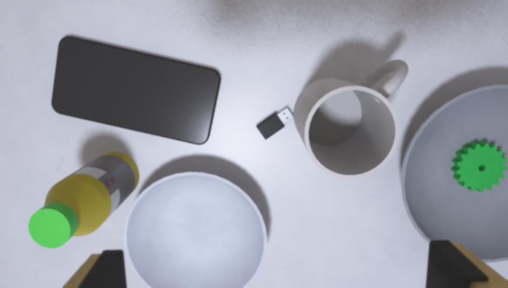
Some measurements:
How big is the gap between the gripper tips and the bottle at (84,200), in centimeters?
22.8 centimeters
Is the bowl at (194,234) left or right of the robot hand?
left
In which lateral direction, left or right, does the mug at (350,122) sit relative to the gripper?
right
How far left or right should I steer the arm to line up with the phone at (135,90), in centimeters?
11.5 centimeters to the left
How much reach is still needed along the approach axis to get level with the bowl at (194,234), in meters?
0.282 meters
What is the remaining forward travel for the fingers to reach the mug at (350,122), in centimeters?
27.8 centimeters
